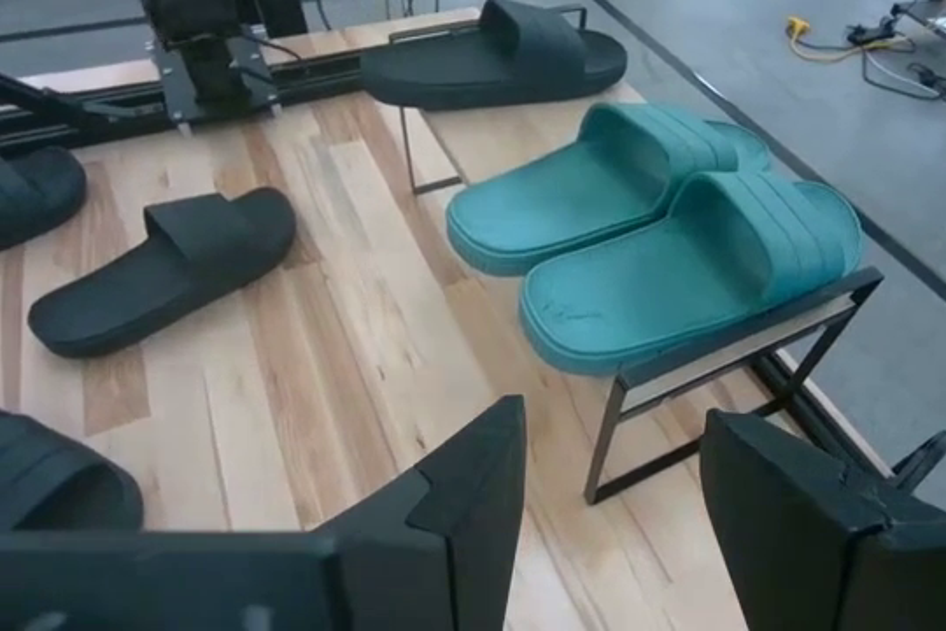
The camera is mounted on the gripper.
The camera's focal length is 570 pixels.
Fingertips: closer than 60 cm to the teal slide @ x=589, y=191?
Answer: Yes
